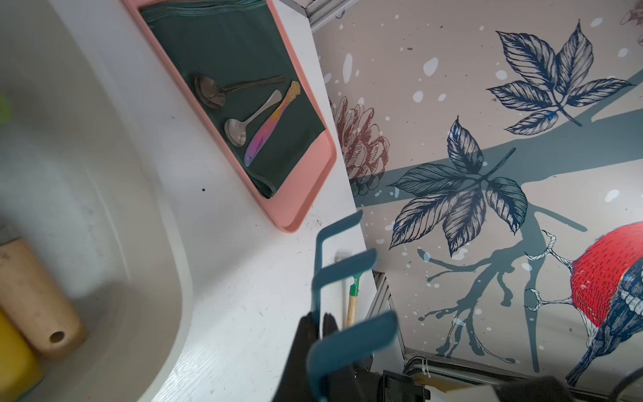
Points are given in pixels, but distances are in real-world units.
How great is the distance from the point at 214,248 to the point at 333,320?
0.228 metres

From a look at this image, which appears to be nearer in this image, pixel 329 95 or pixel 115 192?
pixel 115 192

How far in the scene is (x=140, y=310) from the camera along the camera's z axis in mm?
181

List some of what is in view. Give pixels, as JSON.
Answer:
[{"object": "prongs", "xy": [342, 272]}]

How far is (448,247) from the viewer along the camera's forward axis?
2.010 ft

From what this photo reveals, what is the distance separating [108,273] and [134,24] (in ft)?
0.765

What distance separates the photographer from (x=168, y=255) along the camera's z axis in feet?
0.539

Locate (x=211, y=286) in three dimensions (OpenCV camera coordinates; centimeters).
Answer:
(-12.3, 9.8, 26.2)

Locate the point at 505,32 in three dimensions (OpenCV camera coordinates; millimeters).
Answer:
(366, -299, 437)

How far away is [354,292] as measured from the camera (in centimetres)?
48.2

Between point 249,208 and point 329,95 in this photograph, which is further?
point 329,95

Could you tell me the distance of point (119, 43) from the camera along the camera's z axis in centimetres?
22.1

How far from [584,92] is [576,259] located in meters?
0.321

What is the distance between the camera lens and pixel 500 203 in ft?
1.719

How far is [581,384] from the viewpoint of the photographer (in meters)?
0.548

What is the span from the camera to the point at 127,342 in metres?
0.170

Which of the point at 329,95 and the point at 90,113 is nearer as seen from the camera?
the point at 90,113

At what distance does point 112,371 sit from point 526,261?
0.740 m
